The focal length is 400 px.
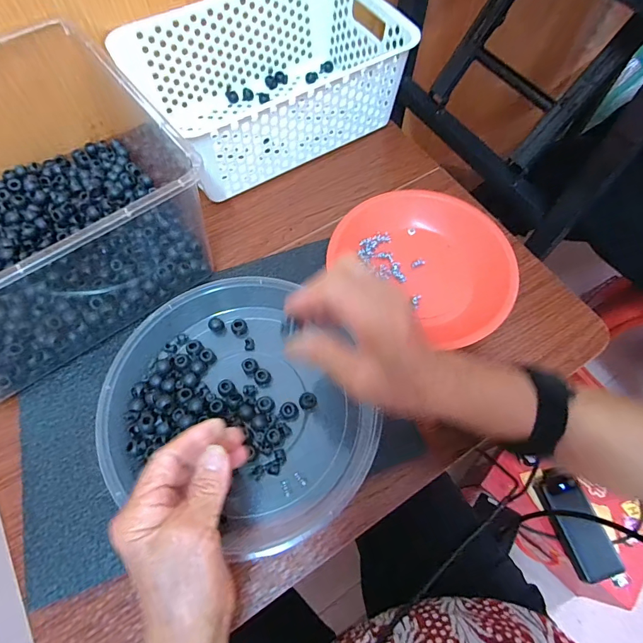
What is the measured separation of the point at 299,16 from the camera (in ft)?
1.782

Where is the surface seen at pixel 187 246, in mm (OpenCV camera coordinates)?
(-141, -79, 416)

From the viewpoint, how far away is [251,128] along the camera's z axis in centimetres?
41.4

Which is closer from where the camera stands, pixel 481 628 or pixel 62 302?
pixel 481 628

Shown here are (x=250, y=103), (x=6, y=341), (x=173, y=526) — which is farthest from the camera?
(x=250, y=103)

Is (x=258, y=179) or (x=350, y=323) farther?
(x=258, y=179)

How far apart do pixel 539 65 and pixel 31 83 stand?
1.072 metres

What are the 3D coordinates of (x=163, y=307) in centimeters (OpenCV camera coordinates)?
(-14.9, -1.3, 37.5)

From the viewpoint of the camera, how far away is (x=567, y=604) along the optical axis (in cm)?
74.7

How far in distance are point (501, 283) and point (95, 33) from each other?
0.526m

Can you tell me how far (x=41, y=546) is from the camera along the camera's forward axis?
1.044 ft

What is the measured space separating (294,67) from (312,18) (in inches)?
2.53

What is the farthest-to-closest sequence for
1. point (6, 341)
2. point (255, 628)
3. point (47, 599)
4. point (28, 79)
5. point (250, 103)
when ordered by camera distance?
point (250, 103), point (255, 628), point (28, 79), point (6, 341), point (47, 599)

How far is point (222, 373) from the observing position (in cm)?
38.6

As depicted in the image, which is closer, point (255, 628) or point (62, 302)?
point (62, 302)

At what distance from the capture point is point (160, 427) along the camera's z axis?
34.1 cm

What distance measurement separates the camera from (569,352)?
0.405 meters

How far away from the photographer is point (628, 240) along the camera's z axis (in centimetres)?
59.7

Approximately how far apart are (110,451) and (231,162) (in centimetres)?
31.2

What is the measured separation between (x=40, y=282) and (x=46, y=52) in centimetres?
25.5

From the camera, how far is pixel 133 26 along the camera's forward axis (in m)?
0.454

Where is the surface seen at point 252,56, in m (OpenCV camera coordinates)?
(-0.095, -0.365, 0.546)

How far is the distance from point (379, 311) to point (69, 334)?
30.1 cm
